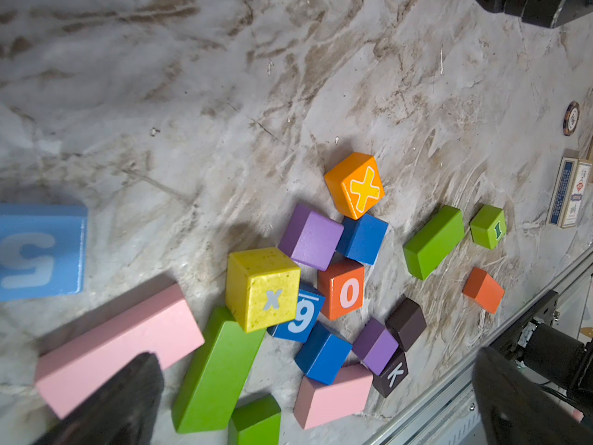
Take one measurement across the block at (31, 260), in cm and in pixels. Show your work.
True size: about 3.3 cm
Edges: (31, 297), (32, 204)
Size in the image = sqrt((32 - 31)^2 + (297 - 204)^2) = 93 px
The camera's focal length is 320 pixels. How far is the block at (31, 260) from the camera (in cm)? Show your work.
Depth = focal length * true size / size in the image = 320 * 3.3 / 93 = 11.4 cm
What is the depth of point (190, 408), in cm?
16.5
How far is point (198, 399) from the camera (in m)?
0.166
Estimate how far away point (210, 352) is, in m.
0.164
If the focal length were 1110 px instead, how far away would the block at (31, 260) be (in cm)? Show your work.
Depth = focal length * true size / size in the image = 1110 * 3.3 / 93 = 39.4 cm
